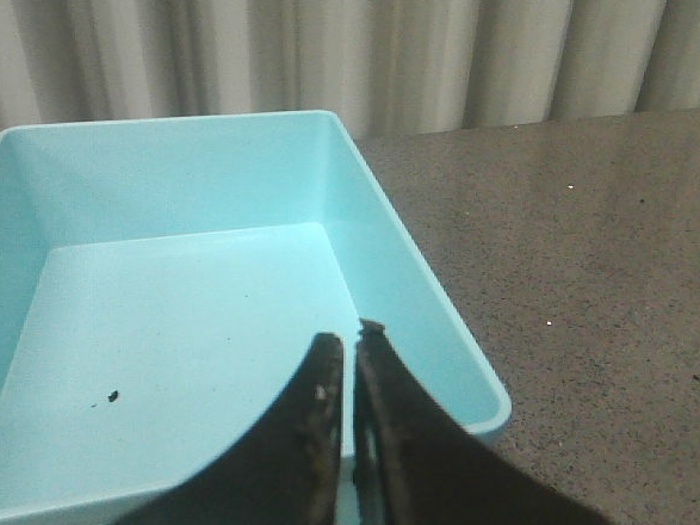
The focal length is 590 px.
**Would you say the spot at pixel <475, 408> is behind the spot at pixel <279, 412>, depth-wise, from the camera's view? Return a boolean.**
True

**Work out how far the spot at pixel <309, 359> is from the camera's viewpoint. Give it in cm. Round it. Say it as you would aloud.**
Ten centimetres.

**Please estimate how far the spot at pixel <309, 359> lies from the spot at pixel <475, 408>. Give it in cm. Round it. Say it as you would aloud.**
Sixteen centimetres.

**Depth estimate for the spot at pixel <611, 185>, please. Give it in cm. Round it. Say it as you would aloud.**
Sixty centimetres.

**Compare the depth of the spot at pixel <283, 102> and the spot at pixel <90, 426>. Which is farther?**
The spot at pixel <283, 102>.

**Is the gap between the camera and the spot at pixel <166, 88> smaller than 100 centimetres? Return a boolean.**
True

